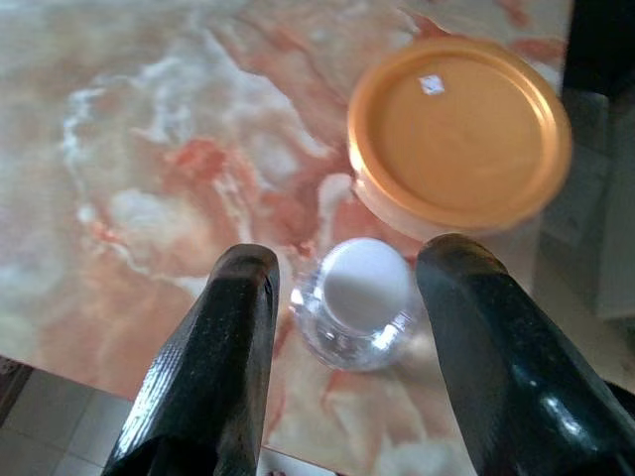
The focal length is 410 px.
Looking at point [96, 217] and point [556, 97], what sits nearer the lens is point [556, 97].
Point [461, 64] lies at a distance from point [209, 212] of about 7 in.
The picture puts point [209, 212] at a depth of 11 in.
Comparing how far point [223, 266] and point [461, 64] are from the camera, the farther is point [461, 64].
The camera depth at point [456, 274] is 3 in.
